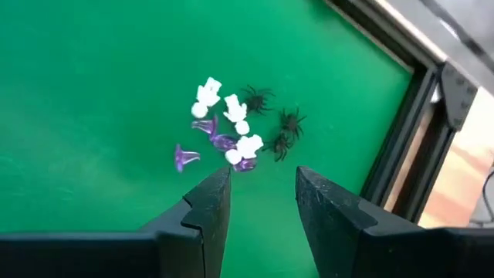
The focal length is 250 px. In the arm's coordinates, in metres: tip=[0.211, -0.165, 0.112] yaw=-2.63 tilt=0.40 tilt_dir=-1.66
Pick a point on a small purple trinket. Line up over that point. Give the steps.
Small purple trinket: pixel (184, 157)
Going straight down, the gripper lands at: (224, 154)
Offset right in the picture: about -0.035 m
Offset up in the picture: about -0.002 m
Picture right, in the arm's axes = (cos(yaw), sin(yaw)) = (cos(-2.63), sin(-2.63)) = (-0.872, -0.490)
Picture up, in the arm's axes = (-sin(yaw), cos(yaw)) = (0.490, -0.872)
Move = offset right * picture right + offset up * picture up = -0.035 * (-0.872, -0.490) + (-0.002) * (0.490, -0.872) = (0.030, 0.019) m
New position = tip + move = (0.211, -0.165) + (0.030, 0.019) = (0.241, -0.146) m
Distance to move = sqrt(0.030^2 + 0.019^2) = 0.036 m
Lined up to begin with (within 0.02 m)? 0.036 >= 0.02, so no
